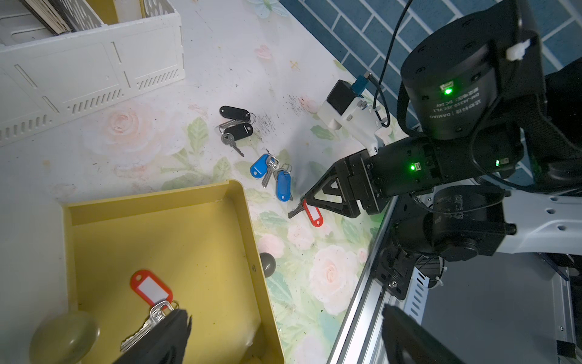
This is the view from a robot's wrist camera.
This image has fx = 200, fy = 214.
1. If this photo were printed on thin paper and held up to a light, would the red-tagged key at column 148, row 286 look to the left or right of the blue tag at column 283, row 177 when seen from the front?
left
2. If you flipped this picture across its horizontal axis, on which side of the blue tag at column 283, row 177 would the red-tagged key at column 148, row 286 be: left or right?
left
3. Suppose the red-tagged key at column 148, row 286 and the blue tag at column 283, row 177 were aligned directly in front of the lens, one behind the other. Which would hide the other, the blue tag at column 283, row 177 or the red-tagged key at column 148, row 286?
the red-tagged key
